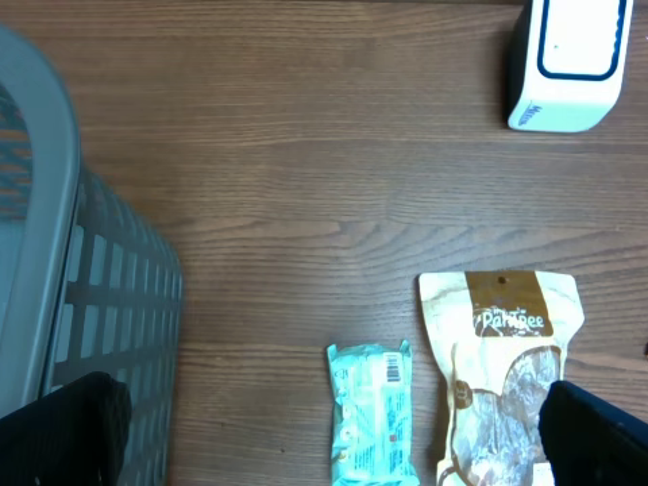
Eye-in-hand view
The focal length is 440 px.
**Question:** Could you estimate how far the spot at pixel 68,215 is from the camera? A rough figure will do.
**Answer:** approx. 14 cm

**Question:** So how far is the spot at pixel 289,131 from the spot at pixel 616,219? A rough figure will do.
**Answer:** approx. 34 cm

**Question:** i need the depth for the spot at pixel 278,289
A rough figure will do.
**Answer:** approx. 43 cm

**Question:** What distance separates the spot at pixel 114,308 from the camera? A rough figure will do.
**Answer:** approx. 25 cm

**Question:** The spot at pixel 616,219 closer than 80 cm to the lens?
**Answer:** yes

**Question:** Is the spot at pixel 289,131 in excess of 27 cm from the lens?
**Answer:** yes

